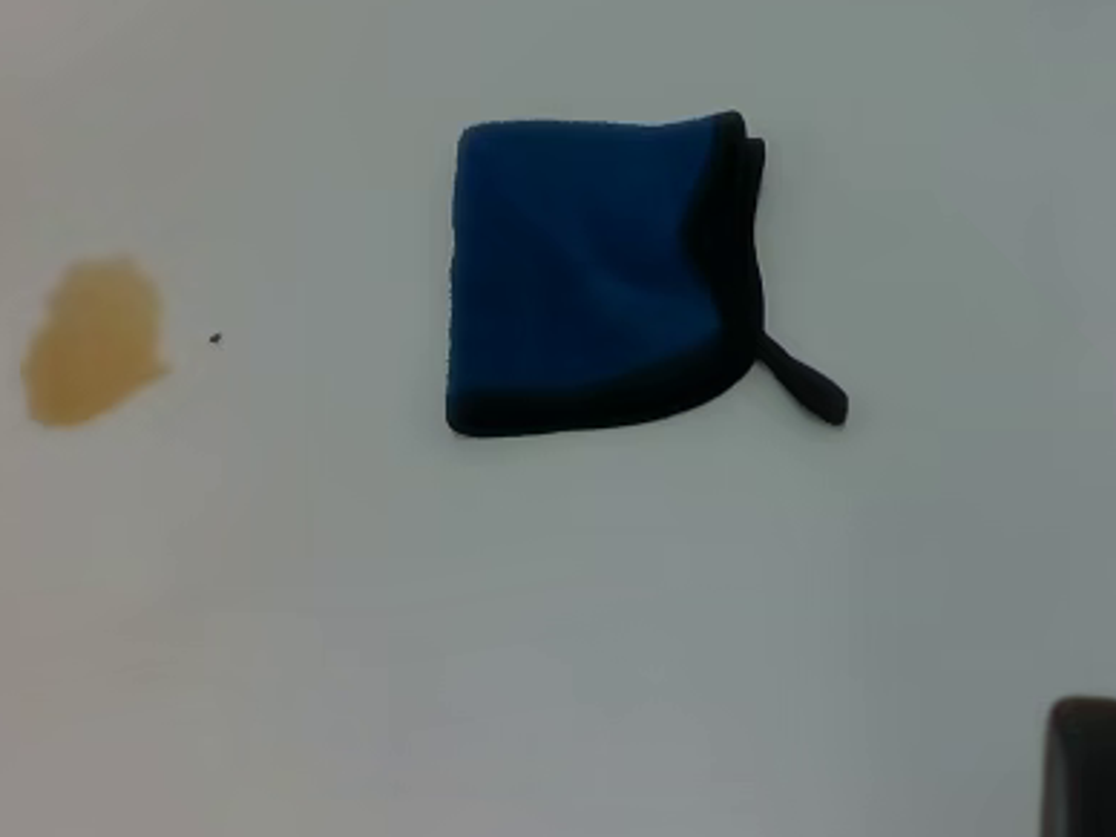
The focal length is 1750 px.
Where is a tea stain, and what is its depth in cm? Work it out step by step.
Position in the image: (96, 355)
Edges: (30, 346), (156, 336)
Apparent size = √((156 − 30)² + (346 − 336)²) = 126 px
Actual size ≈ 4.4 cm
Depth = focal length × actual size / apparent size = 1750 × 4.4 / 126 = 61.1 cm
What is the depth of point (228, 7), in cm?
69.7
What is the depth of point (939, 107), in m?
0.64
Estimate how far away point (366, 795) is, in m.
0.51
